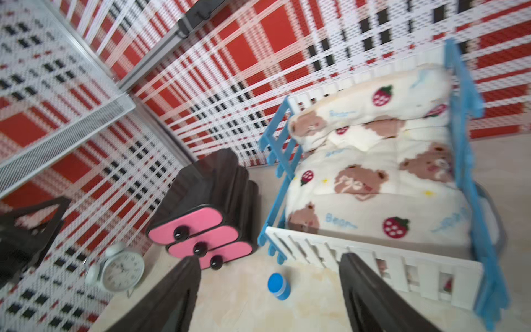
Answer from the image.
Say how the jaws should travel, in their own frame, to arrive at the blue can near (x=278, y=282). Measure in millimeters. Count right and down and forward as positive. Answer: (+19, +241, +147)
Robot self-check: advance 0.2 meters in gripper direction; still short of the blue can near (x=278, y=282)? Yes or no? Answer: no
